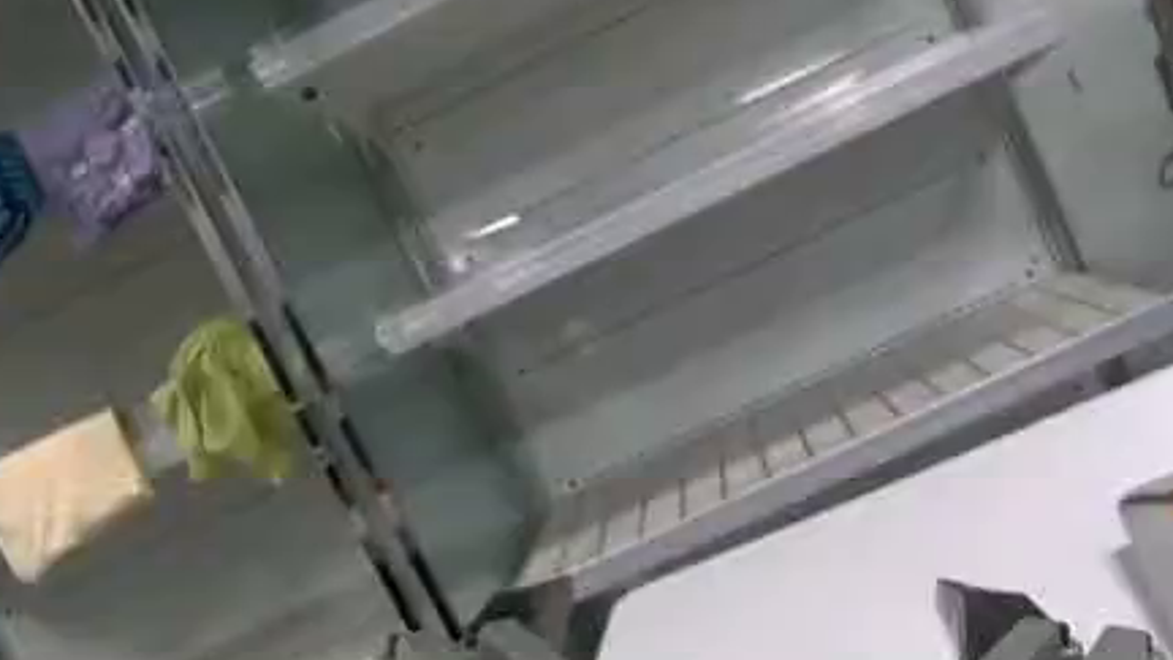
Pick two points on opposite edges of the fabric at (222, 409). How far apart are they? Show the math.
Physical size ≈ 18.4 cm
Edges: (187, 339), (255, 475)
Size in pixels = √((255 − 187)² + (475 − 339)²) = 152 px
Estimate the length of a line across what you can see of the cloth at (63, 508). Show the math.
Physical size ≈ 13.8 cm
Edges: (32, 447), (81, 544)
Size in pixels = √((81 − 32)² + (544 − 447)²) = 109 px
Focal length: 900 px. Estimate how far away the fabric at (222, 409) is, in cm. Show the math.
Depth = focal length × physical size ÷ size in pixels = 900 × 18.4 ÷ 152 = 108.9 cm
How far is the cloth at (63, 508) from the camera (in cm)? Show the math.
Depth = focal length × physical size ÷ size in pixels = 900 × 13.8 ÷ 109 = 113.9 cm
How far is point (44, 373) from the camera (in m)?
1.469
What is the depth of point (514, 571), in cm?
123.6
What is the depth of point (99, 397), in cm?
147.6
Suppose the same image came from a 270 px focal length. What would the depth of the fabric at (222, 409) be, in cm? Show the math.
Depth = focal length × physical size ÷ size in pixels = 270 × 18.4 ÷ 152 = 32.7 cm
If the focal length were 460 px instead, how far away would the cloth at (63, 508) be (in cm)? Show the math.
Depth = focal length × physical size ÷ size in pixels = 460 × 13.8 ÷ 109 = 58.2 cm
